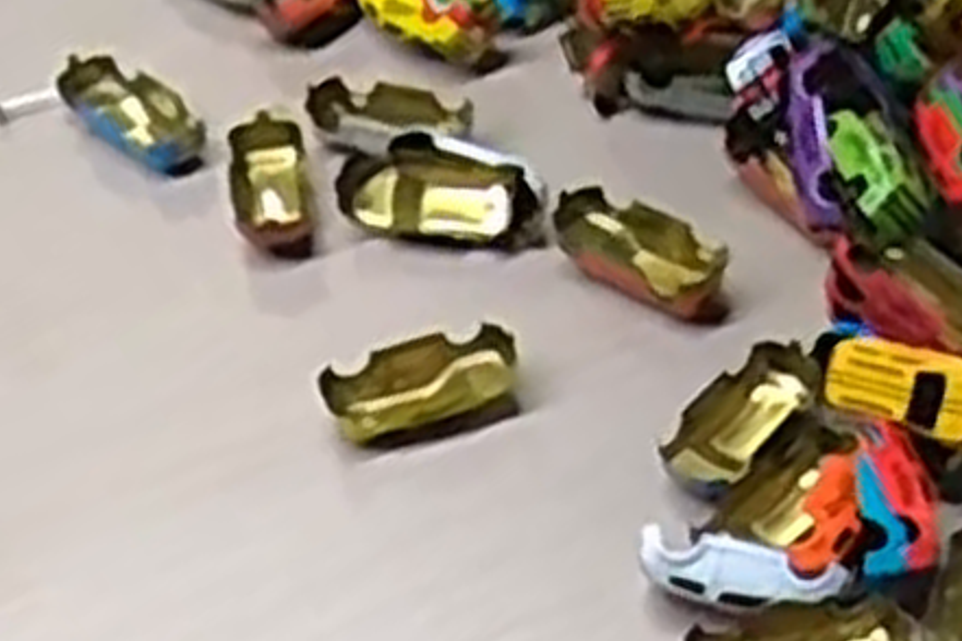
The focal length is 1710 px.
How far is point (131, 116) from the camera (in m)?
0.651
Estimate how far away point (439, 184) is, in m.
0.608
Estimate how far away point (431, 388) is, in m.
0.560
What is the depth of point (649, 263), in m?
0.599
